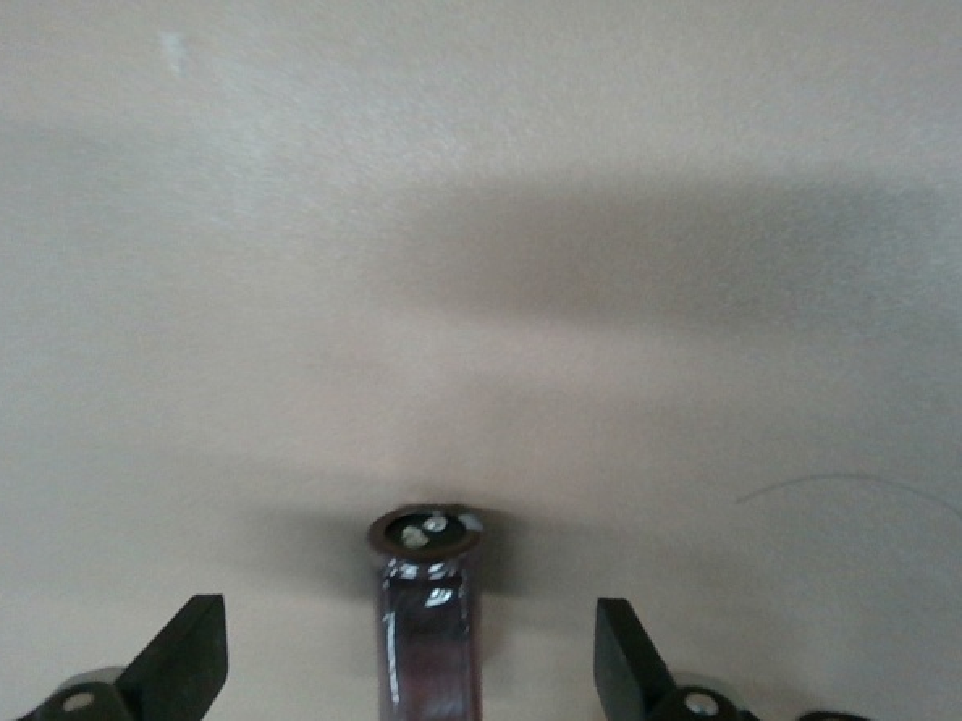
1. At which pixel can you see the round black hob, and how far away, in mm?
I don't see the round black hob anywhere in the frame.
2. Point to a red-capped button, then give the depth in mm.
There isn't a red-capped button in this view.
